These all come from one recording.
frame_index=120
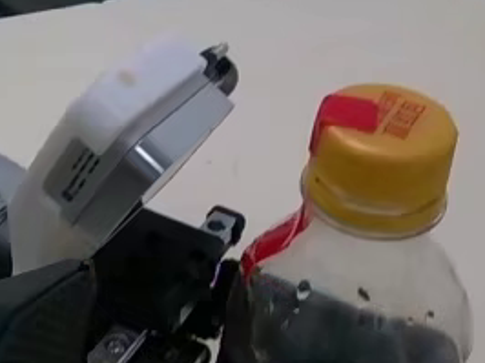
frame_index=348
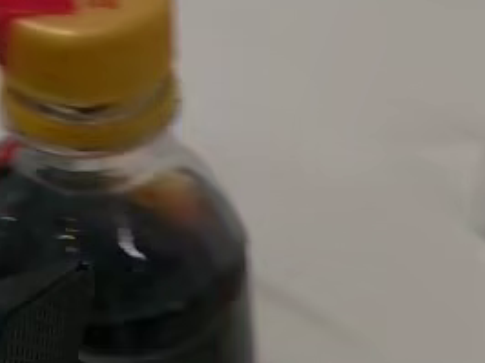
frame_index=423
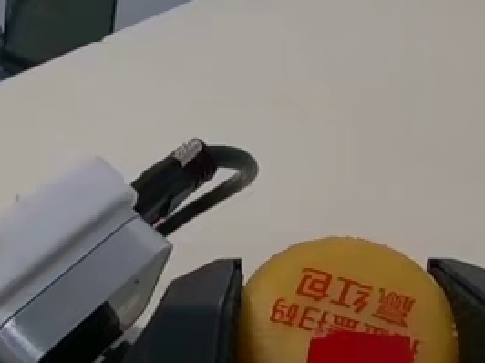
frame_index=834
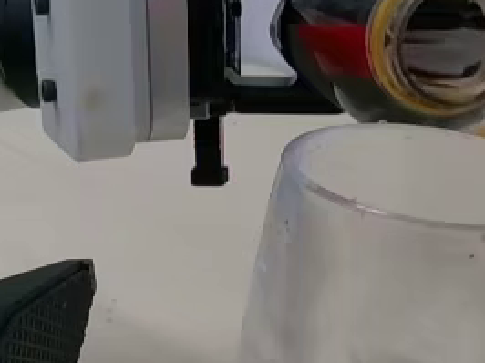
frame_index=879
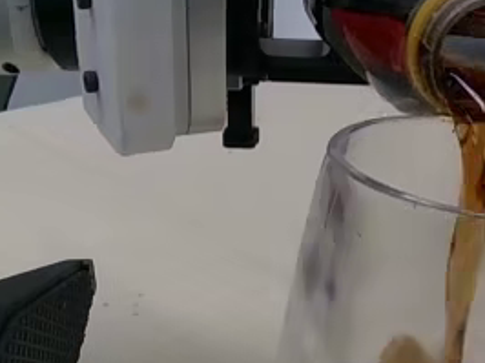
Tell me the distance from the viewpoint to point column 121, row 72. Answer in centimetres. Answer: That's 19.6 centimeters.
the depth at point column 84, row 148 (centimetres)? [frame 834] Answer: Maybe 19.0 centimeters.
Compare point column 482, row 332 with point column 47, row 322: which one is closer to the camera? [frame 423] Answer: Point column 482, row 332.
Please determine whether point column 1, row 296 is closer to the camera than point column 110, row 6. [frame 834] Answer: yes
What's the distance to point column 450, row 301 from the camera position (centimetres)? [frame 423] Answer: I'd estimate 8.7 centimeters.
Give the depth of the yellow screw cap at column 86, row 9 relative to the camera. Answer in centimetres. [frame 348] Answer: The depth is 12.3 centimeters.
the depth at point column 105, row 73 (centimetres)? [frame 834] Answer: Close to 18.4 centimeters.
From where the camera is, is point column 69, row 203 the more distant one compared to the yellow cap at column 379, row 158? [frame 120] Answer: yes
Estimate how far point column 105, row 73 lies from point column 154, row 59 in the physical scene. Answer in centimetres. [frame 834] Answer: roughly 1.4 centimeters
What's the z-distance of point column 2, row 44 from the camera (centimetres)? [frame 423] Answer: I'd estimate 117.2 centimeters.
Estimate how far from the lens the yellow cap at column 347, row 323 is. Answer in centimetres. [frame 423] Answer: About 8.3 centimeters.
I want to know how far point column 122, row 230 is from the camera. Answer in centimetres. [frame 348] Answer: Point column 122, row 230 sits about 14.2 centimeters away.
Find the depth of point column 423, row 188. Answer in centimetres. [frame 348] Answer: Roughly 36.0 centimeters.
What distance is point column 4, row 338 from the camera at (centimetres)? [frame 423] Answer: 14.2 centimeters.
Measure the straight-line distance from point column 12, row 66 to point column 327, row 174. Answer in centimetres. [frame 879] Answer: I get 14.5 centimeters.
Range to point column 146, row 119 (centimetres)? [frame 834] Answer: The depth is 19.3 centimeters.
